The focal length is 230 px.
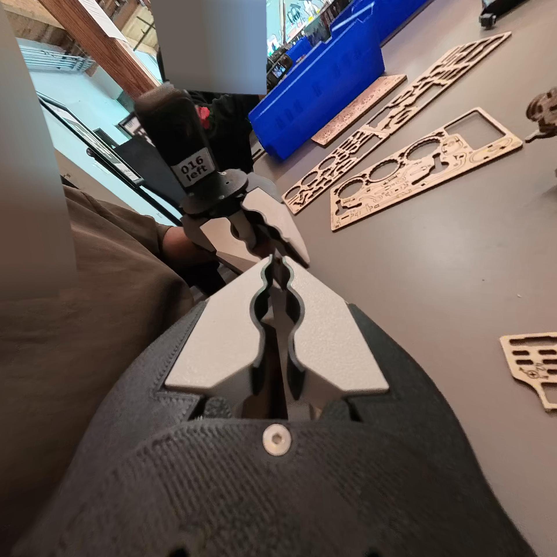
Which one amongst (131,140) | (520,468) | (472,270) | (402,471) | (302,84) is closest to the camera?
(402,471)

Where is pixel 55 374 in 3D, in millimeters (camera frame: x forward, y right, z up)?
(141, -134, -58)

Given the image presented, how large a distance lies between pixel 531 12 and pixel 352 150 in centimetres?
24.3

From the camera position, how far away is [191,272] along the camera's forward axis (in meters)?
0.419

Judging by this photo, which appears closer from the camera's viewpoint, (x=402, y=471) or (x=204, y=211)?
(x=402, y=471)

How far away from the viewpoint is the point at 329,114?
50.3 cm

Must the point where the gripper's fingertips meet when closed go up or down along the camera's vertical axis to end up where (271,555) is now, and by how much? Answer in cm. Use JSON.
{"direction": "down", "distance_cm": 5.8}

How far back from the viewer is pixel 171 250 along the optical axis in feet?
1.300

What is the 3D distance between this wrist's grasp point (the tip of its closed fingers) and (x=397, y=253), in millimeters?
112

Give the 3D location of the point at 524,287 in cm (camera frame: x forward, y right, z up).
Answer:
(13.2, 13.9, -0.5)

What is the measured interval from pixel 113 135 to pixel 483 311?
5.432 metres

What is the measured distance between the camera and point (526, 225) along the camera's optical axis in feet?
0.495

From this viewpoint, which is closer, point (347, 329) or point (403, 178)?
point (347, 329)

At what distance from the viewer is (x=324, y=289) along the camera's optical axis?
0.336 ft

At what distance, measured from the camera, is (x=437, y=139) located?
0.821 ft

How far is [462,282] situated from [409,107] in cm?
30.6

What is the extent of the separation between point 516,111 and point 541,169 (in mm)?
89

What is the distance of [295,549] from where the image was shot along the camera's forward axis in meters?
0.037

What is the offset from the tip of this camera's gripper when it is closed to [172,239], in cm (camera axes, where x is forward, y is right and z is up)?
(24.4, -18.1, 5.2)

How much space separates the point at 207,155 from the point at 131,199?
393.6cm

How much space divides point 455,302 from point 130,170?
1.062m

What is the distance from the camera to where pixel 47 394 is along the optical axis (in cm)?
13.2

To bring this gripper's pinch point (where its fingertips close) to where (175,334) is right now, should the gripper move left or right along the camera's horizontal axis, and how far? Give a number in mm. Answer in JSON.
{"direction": "left", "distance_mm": 35}

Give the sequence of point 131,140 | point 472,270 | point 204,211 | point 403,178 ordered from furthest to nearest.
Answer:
point 131,140 → point 403,178 → point 204,211 → point 472,270

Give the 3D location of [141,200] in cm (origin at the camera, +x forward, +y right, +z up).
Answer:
(349.3, -205.3, 117.3)

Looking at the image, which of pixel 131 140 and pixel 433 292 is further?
pixel 131 140

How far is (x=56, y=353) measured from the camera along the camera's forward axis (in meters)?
0.148
